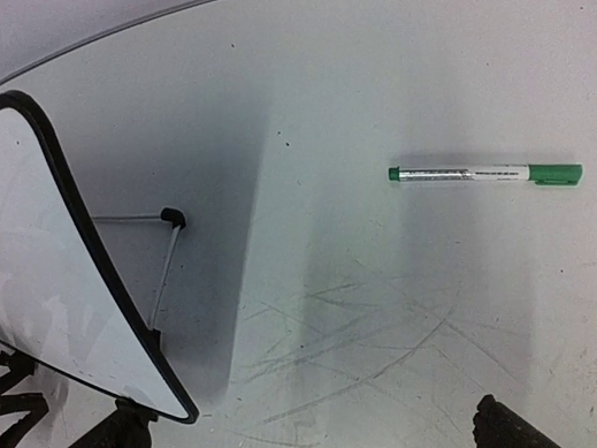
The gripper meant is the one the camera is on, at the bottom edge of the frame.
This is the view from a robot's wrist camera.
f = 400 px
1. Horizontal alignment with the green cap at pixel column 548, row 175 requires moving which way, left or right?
right
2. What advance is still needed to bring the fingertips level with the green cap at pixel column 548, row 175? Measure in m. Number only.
0.168
